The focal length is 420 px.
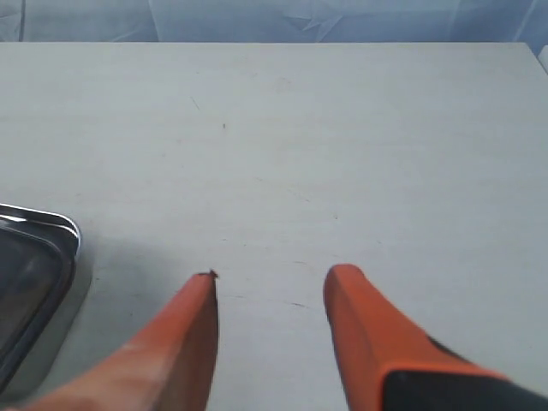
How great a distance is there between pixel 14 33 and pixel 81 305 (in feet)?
1.70

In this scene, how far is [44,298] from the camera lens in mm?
330

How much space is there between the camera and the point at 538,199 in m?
0.46

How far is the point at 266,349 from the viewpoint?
0.36 metres

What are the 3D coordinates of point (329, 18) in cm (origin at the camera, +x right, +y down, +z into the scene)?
(8.8, -26.4, 66.2)

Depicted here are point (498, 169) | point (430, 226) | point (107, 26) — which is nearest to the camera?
point (430, 226)

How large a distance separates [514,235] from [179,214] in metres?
0.34

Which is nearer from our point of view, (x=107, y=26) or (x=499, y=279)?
(x=499, y=279)

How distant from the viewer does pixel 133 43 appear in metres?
0.63

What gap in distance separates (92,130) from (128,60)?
5.64 inches

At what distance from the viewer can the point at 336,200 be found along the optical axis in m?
0.45

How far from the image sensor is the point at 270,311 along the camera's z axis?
377 mm

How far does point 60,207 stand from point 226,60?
0.30m

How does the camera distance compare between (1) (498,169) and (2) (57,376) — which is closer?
(2) (57,376)

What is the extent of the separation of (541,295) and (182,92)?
18.22 inches

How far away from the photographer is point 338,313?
4.33 inches

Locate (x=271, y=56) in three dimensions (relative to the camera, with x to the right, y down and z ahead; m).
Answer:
(-0.003, -0.190, 0.613)

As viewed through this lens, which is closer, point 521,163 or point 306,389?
point 306,389

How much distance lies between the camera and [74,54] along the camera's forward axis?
0.61 m

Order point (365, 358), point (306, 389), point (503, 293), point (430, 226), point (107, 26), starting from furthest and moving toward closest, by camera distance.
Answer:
1. point (107, 26)
2. point (430, 226)
3. point (503, 293)
4. point (306, 389)
5. point (365, 358)

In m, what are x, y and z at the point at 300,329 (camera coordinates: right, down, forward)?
(0.024, 0.122, 0.367)

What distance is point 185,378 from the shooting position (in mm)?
82

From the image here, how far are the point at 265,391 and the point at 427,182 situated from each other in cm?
27.8
